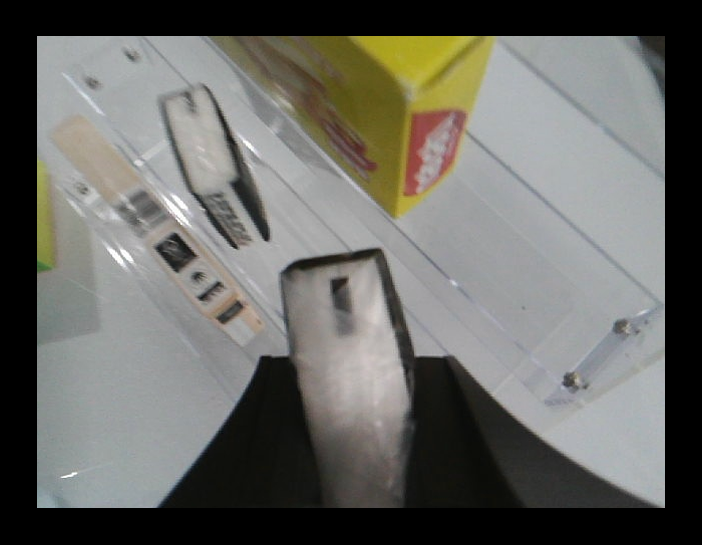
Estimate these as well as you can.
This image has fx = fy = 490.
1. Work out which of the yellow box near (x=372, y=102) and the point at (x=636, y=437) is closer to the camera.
The yellow box near (x=372, y=102) is closer.
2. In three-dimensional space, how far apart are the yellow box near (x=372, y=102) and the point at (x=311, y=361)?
Around 10 centimeters, point to point.
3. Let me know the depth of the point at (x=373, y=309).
Somewhere near 10 centimeters.
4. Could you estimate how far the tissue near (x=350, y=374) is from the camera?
Roughly 9 centimeters.
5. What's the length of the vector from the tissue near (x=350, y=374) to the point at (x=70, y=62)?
The distance is about 45 centimeters.
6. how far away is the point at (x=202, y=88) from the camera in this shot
24 centimeters.
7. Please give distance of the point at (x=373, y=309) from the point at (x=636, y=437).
About 32 centimeters.
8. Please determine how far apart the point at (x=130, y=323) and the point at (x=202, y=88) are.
Around 19 centimeters, point to point.
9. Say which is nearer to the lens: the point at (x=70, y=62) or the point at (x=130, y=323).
The point at (x=130, y=323) is the nearer one.
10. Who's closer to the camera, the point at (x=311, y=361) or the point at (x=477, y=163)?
I'd say the point at (x=311, y=361).
